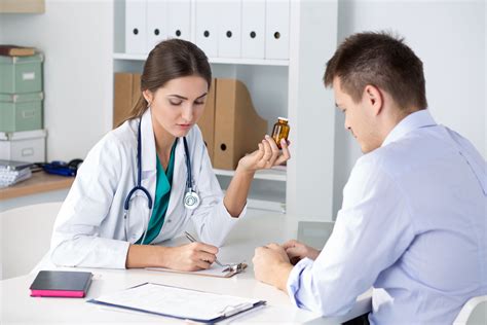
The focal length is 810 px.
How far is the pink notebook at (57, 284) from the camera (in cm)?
177.0
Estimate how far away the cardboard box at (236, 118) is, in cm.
341.4
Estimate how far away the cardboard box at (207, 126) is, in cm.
344.9
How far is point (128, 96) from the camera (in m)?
3.598
